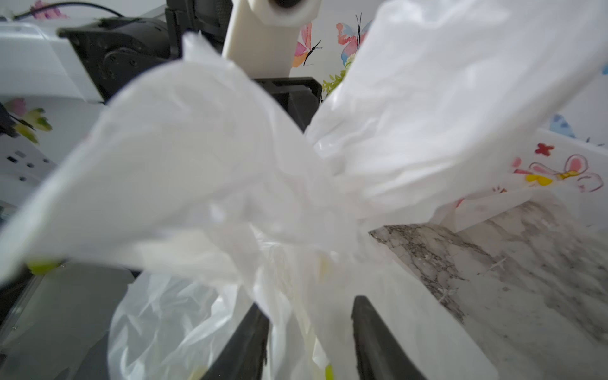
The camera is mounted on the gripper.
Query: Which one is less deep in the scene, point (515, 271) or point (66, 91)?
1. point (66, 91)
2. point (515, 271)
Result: 1
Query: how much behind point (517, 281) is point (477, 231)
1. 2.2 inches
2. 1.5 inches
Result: 1
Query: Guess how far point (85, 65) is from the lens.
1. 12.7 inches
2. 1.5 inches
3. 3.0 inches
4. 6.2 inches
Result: 4
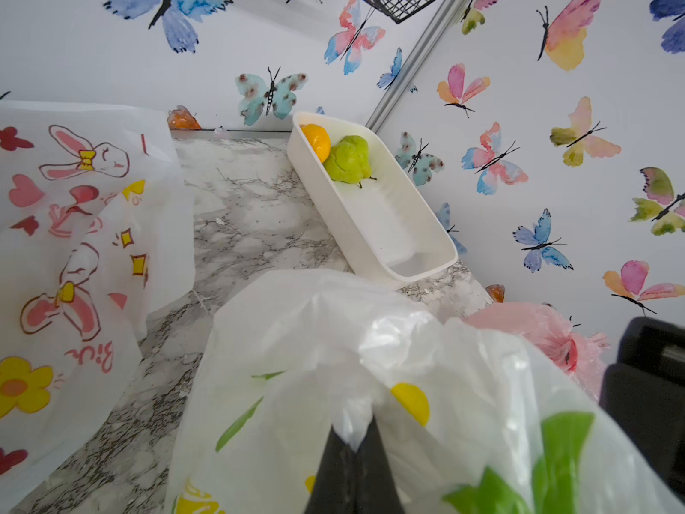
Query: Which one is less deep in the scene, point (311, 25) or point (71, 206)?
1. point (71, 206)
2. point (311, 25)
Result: 1
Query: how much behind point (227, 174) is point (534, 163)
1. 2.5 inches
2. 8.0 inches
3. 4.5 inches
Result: 2
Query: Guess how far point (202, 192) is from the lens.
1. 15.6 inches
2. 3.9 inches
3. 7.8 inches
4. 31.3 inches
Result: 1
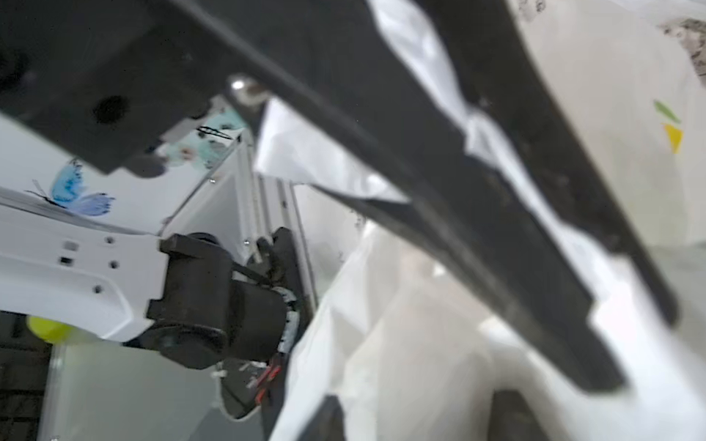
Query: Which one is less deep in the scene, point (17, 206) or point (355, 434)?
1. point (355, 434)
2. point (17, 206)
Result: 1
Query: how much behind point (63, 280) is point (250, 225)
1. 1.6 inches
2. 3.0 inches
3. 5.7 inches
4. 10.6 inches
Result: 4
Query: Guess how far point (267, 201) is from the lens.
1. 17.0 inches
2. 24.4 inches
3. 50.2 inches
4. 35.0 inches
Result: 2
